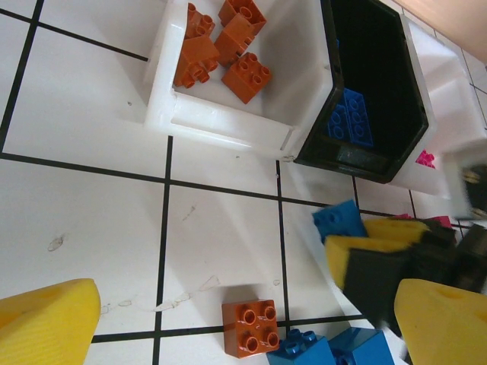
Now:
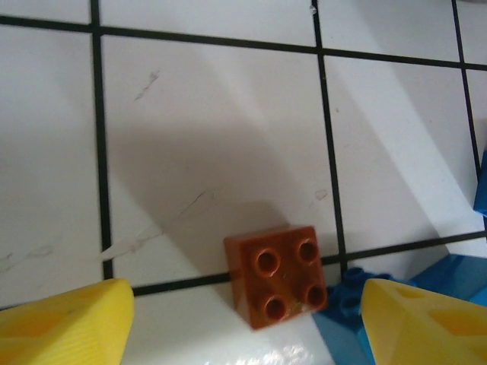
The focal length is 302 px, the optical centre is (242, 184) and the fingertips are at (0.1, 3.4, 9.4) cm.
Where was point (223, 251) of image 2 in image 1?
[221, 312]
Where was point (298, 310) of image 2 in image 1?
[263, 347]
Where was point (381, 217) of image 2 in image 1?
[310, 300]
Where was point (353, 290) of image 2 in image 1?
[293, 341]
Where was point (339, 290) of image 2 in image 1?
[285, 341]
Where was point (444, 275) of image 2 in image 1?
[348, 341]
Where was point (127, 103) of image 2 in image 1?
[178, 222]
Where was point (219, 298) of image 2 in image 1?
[216, 342]
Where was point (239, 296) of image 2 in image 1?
[228, 341]
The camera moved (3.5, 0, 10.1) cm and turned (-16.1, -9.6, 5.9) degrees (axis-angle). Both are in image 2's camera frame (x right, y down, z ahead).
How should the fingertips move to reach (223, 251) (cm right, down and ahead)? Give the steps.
Same point in image 1: (221, 312)
Lens distortion: small
Without the rotation = (221, 312) rotated by (16.1, 9.6, -5.9) degrees = (280, 220)
Disparity in x = 280 - 223 = 57 px
Pixels from centre = 280 - 242 = 38 px
Depth = (focal length * move right - pixels from centre * move ahead) / disparity = (302 * 3.5 - 38 * 10.1) / 57 = (1057 - 383.8) / 57 = 673.2 / 57 = 11.8 cm
Right of the camera = (x - centre x) * depth / focal length = (223 - 242) * 11.8 / 302 = -0.7 cm
Down from the camera = (y - centre y) * depth / focal length = (251 - 184) * 11.8 / 302 = 2.6 cm
From the fingertips = (right, down, depth) - fingertips = (-0.7, 2.6, 11.8) - (0.1, 3.4, 9.4) = (-0.8, -0.8, 2.4) cm
If I closed now, would that point be between the fingertips? no
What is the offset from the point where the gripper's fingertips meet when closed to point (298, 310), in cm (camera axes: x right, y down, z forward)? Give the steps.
Same point in image 1: (263, 347)
Lens distortion: small
Without the rotation = (263, 347) rotated by (16.1, 9.6, -5.9) degrees = (322, 247)
Disparity in y = 247 - 310 = -63 px
Pixels from centre = 247 - 184 = 63 px
Depth = (focal length * move down - pixels from centre * move ahead) / disparity = (302 * 0 - 63 * 10.1) / (-63) = (0 - 636.3) / (-63) = -636.3 / (-63) = 10.1 cm
Right of the camera = (x - centre x) * depth / focal length = (298 - 242) * 10.1 / 302 = 1.9 cm
Down from the camera = (y - centre y) * depth / focal length = (310 - 184) * 10.1 / 302 = 4.2 cm
From the fingertips = (right, down, depth) - fingertips = (1.9, 4.2, 10.1) - (0.1, 3.4, 9.4) = (1.8, 0.8, 0.7) cm
If I closed now, would that point be between the fingertips? maybe
